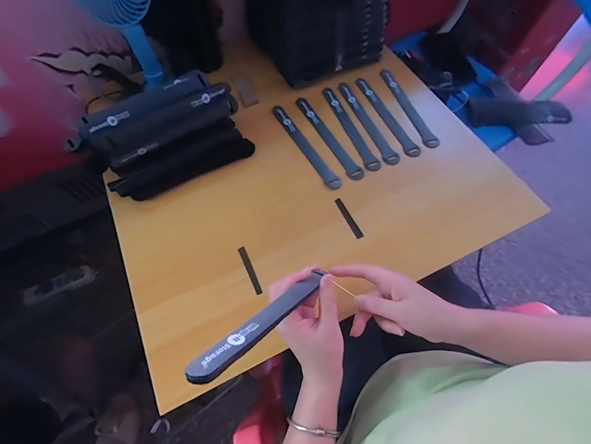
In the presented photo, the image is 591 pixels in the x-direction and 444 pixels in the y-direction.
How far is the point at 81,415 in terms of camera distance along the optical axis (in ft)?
2.248

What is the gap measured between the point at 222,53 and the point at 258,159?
1.036 ft

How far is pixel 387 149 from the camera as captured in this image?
20.16 inches

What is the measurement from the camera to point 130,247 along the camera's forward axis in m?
0.436

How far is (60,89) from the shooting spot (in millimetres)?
607

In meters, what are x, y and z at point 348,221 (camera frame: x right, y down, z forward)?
(0.081, 0.000, 0.447)

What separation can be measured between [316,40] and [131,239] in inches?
18.39

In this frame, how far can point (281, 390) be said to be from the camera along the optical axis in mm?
501

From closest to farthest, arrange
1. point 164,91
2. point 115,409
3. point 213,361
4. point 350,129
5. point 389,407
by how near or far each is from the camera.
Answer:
point 213,361 → point 389,407 → point 164,91 → point 350,129 → point 115,409

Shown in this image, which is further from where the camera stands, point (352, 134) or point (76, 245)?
point (76, 245)

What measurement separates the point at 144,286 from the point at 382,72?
23.47 inches

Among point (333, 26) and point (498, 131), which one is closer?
point (333, 26)

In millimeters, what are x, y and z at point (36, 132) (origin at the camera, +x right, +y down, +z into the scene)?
(-558, -193, 637)

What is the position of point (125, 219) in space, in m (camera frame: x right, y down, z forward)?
(-0.263, -0.005, 0.457)

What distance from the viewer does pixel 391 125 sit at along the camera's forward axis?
1.766 ft

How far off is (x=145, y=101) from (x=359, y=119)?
14.23 inches

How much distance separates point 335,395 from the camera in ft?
1.018

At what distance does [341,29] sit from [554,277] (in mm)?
1202

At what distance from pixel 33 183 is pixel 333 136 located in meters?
0.876

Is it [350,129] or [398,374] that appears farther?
[350,129]

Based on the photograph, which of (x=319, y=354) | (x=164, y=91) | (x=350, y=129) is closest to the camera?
(x=319, y=354)

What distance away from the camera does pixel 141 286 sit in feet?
1.336

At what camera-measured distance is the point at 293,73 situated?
56.3 cm
